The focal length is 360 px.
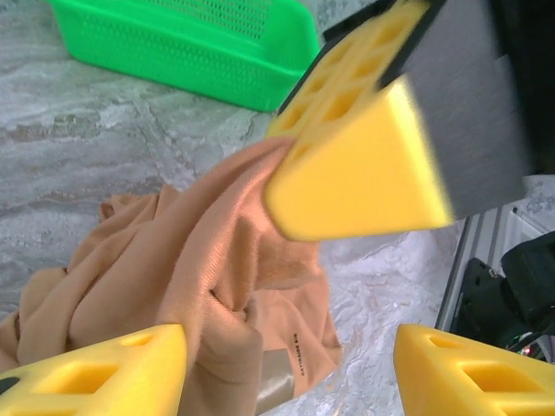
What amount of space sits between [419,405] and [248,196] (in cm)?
6.0

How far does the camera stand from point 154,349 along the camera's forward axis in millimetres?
76

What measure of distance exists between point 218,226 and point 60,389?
4.4 cm

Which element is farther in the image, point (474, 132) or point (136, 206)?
point (136, 206)

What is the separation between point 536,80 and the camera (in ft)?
0.31

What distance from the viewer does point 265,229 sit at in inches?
3.34

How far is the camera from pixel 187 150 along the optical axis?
1.502 feet

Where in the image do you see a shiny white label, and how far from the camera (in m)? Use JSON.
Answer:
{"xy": [276, 388], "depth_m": 0.301}

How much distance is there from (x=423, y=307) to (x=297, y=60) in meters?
0.41

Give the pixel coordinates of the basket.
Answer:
(189, 36)

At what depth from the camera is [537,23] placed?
89 mm

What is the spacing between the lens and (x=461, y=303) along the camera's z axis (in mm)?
452

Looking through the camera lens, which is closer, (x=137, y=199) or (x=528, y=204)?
(x=137, y=199)

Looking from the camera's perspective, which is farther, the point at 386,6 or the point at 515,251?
the point at 515,251

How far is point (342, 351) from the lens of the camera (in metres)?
0.35

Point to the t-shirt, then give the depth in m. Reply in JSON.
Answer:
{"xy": [189, 264], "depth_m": 0.088}

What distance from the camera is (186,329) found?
0.09 m

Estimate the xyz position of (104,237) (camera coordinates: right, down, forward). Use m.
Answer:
(-0.138, 0.023, 0.288)

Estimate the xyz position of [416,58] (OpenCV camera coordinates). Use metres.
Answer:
(0.027, -0.029, 0.069)

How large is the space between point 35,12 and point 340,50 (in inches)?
23.56
